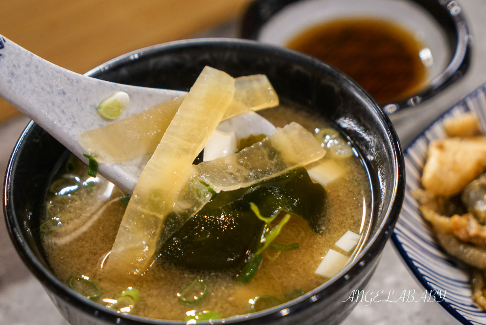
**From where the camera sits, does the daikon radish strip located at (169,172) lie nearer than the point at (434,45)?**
Yes

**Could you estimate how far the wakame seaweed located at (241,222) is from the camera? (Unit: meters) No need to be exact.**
0.18 meters

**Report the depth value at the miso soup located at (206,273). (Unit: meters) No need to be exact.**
0.18 meters

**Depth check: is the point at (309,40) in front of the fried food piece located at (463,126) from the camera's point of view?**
No

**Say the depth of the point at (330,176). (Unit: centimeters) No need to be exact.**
21 centimeters

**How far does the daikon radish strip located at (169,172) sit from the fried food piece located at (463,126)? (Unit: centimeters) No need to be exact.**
14 centimeters

